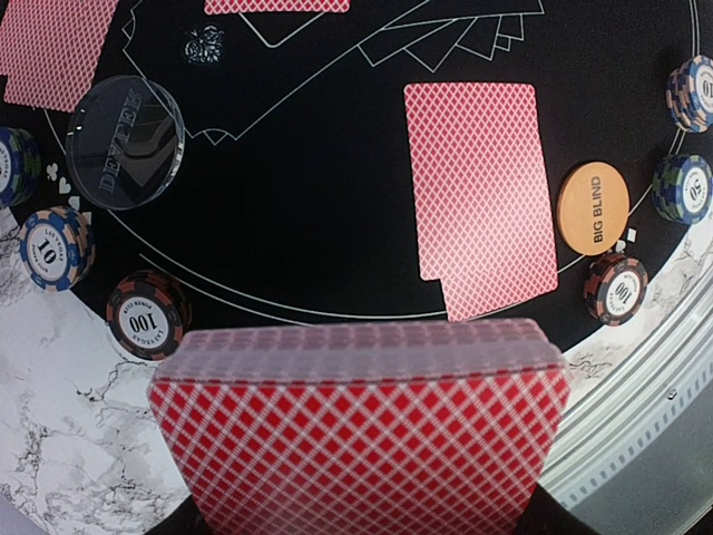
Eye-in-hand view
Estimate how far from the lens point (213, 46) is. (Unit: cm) 13.1
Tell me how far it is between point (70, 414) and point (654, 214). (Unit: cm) 38.5
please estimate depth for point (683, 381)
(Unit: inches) 9.0
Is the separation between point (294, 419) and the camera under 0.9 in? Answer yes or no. No
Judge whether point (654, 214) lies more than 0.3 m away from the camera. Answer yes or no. No
